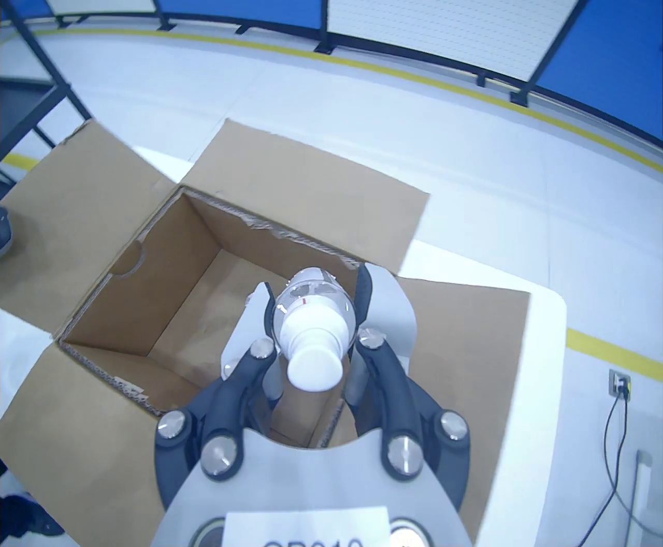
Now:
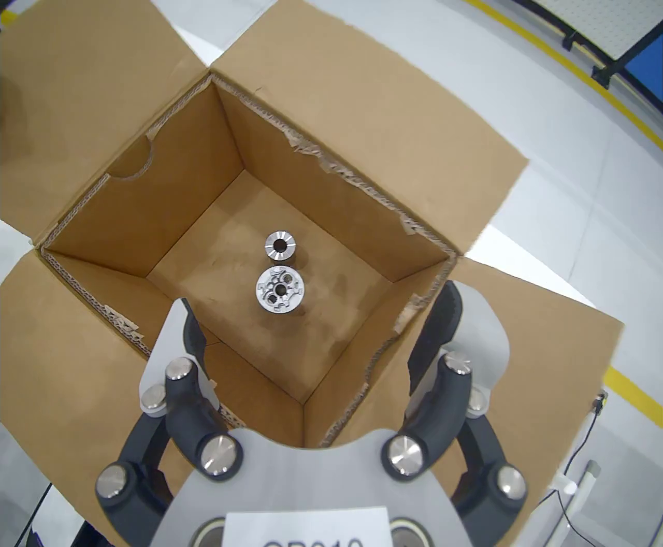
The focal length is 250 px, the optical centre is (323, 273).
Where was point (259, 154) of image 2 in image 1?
[229, 235]
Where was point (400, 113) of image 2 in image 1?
[323, 185]
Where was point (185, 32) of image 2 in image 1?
[159, 152]
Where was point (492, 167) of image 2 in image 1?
[400, 205]
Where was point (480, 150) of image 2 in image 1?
[388, 196]
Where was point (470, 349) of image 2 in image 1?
moved
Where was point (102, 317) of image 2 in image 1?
[113, 387]
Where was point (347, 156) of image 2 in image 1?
[290, 224]
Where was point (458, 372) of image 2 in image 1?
moved
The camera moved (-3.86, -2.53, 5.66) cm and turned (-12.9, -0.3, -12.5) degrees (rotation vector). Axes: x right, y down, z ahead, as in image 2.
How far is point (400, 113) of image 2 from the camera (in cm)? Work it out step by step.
Same point in image 1: (323, 185)
Lens distortion: too large to triangulate
Depth ≈ 22.1 cm
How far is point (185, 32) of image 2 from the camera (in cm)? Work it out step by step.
Same point in image 1: (159, 152)
Lens distortion: too large to triangulate
Depth ≈ 41.5 cm
